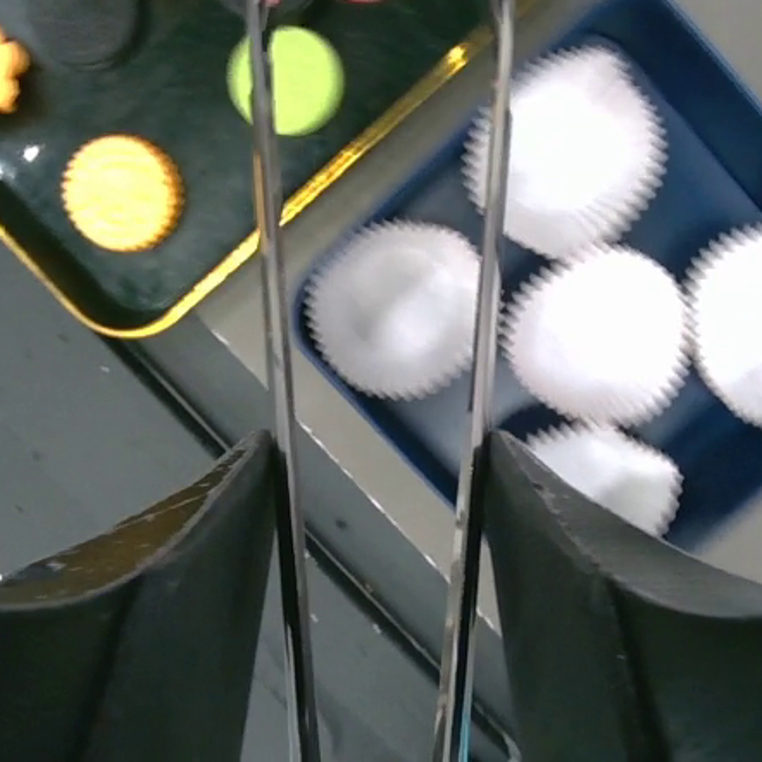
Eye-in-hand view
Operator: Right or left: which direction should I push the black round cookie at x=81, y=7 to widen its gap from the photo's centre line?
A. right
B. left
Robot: B.
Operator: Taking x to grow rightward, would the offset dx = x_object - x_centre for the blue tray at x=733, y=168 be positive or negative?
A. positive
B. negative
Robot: A.
